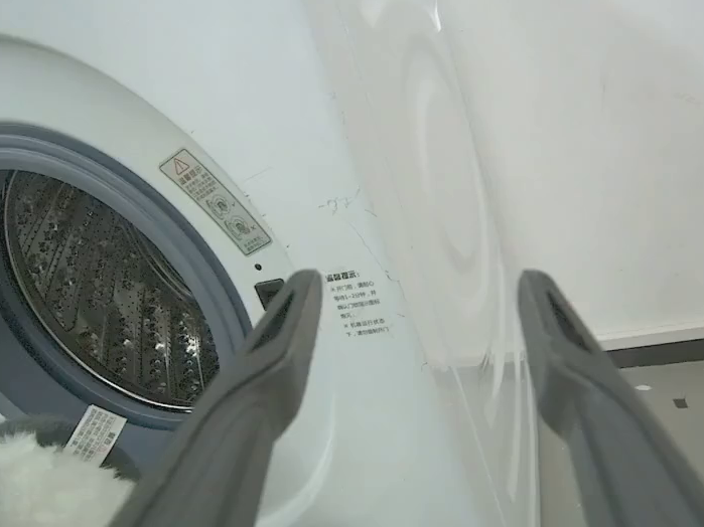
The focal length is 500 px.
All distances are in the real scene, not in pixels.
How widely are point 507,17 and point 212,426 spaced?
29.22 inches

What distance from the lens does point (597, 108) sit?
0.68 meters

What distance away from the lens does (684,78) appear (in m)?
0.63

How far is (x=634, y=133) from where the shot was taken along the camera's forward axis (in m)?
0.68

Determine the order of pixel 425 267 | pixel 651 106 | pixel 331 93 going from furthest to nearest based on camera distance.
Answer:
pixel 651 106 > pixel 425 267 > pixel 331 93

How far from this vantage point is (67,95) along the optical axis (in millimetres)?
341

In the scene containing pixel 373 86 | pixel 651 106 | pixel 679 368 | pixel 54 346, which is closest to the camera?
pixel 373 86

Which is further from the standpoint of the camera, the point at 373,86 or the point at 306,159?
the point at 373,86

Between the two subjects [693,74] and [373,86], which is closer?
[373,86]

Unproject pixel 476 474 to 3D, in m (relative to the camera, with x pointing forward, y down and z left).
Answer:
(0.384, 0.167, -0.098)

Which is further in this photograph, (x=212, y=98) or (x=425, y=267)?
(x=425, y=267)

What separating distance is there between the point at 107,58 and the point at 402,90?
0.21 meters

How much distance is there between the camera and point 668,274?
742 millimetres

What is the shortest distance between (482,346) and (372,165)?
0.923 feet

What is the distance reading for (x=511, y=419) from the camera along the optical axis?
0.56 metres

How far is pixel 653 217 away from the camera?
71.6 centimetres

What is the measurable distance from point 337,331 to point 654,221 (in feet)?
2.05

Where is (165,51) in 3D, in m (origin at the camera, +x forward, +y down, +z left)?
(0.285, -0.118, 0.103)

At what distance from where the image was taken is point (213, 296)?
1.230 ft

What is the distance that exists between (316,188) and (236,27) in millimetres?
94

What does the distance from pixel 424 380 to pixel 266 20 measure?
0.23 meters

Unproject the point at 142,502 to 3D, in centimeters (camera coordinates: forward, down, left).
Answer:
(6.6, 3.0, 2.6)

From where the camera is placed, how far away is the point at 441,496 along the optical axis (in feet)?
1.21
